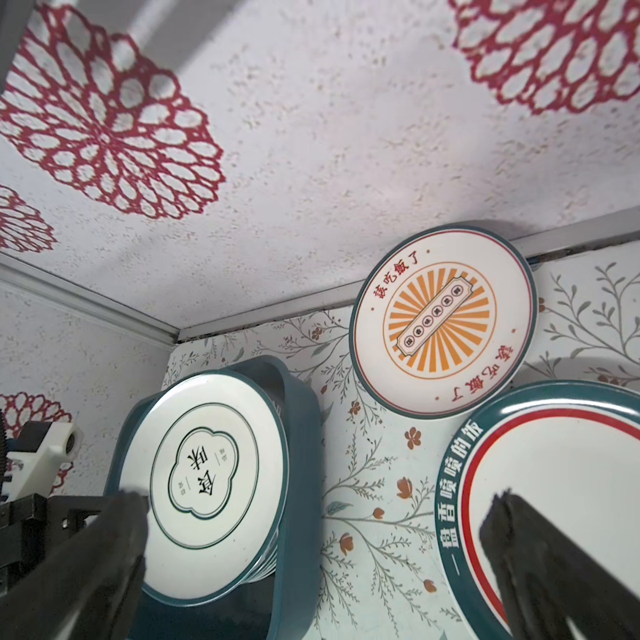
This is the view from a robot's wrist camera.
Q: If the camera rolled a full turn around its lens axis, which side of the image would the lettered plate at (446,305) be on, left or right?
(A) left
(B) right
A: (B) right
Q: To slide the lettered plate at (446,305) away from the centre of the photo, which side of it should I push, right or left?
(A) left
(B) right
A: (A) left
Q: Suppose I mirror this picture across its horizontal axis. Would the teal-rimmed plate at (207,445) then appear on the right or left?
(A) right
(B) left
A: (B) left
